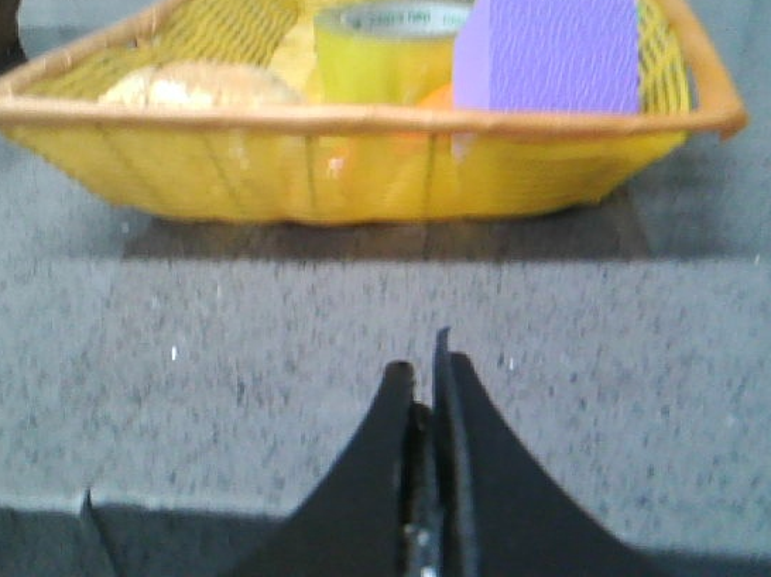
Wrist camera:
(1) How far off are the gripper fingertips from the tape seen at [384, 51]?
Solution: Distance is 0.261 meters.
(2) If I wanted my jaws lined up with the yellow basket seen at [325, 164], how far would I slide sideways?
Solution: Close to 0.039 meters left.
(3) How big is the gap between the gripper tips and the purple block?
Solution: It's 0.181 meters.
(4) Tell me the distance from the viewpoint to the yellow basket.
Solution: Looks like 0.265 meters.
